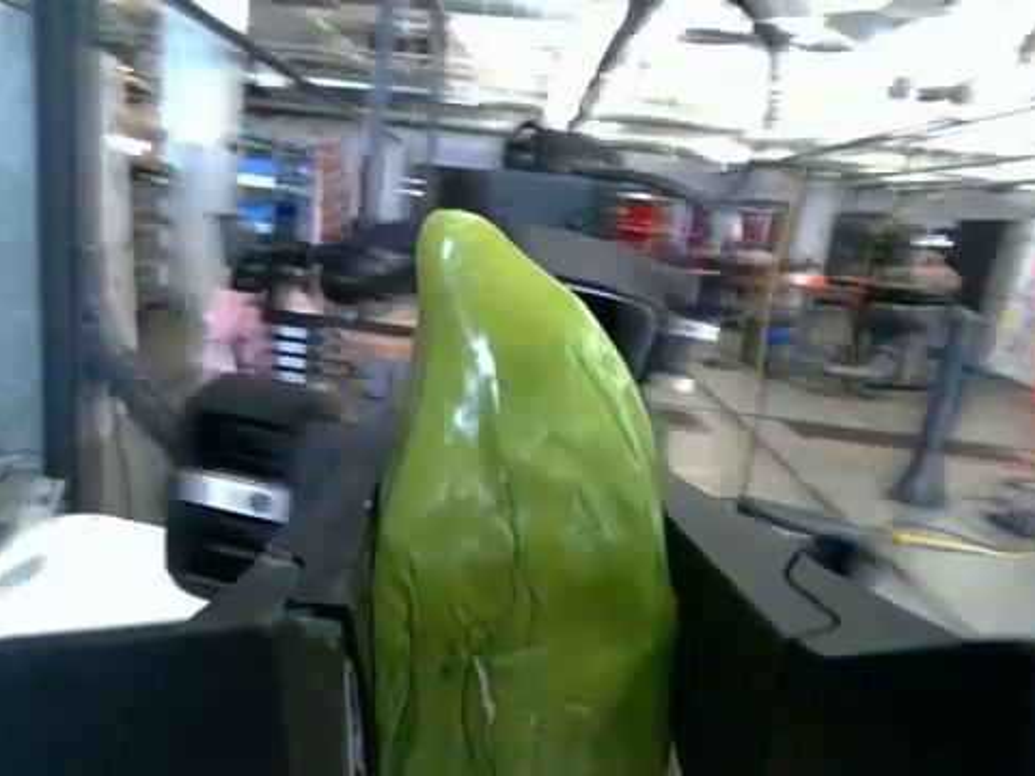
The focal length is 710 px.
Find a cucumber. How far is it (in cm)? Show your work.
Position in the image: (522, 596)
Edge pixels: (382, 493), (656, 493)
Apparent span = 656 - 382 = 274 px
True span: about 3.2 cm
Distance from the camera = focal length * true span / apparent span = 710 * 3.2 / 274 = 8.3 cm
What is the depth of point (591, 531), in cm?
7.9
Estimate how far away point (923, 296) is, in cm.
444.6
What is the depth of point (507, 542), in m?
0.078
